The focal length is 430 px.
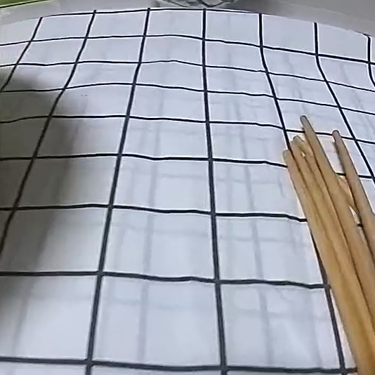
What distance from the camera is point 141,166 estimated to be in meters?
0.223

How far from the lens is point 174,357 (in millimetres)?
143

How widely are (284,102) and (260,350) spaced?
0.187 m

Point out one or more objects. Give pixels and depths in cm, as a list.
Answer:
- loose chopsticks [356,277]: 17.2 cm
- checked cloth [179,264]: 17.5 cm

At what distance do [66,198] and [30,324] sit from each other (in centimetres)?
6.9

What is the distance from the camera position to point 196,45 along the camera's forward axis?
337 mm

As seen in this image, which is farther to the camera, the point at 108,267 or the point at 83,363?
the point at 108,267

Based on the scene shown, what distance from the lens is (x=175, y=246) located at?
18.3 cm

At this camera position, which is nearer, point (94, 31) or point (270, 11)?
point (94, 31)

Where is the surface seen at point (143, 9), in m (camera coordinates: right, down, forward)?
(-0.039, -0.161, 0.361)

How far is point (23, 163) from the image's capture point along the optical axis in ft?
0.729

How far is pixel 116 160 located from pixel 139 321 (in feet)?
0.321

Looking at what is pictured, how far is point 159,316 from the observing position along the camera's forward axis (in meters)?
0.156

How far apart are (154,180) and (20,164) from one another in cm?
7.4

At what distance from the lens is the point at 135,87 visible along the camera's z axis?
285mm

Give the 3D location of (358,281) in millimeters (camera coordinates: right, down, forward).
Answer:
(73, 38, 171)

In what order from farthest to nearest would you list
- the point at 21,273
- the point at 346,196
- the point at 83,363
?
1. the point at 346,196
2. the point at 21,273
3. the point at 83,363

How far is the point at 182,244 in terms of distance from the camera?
18.4 cm
